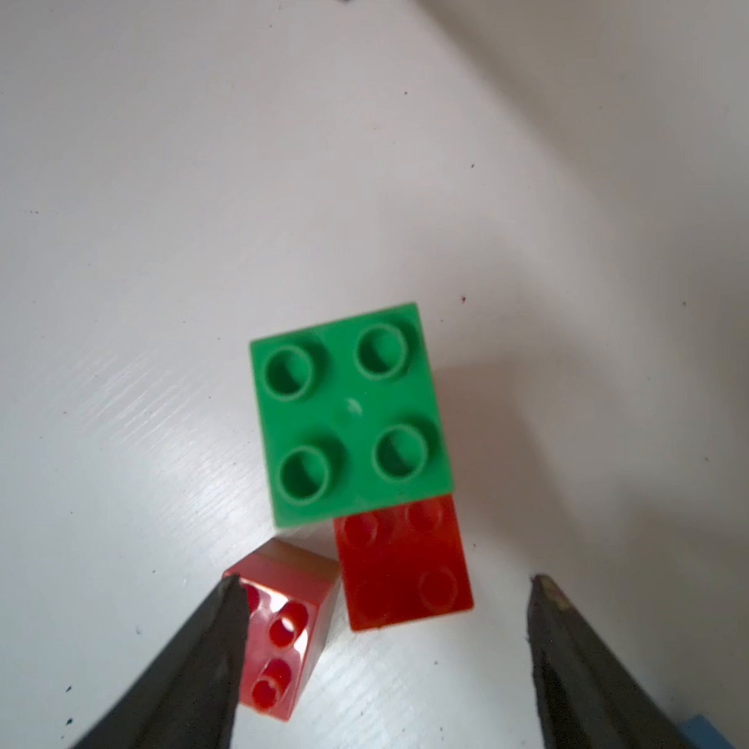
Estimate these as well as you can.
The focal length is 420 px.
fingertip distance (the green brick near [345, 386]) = 5 cm
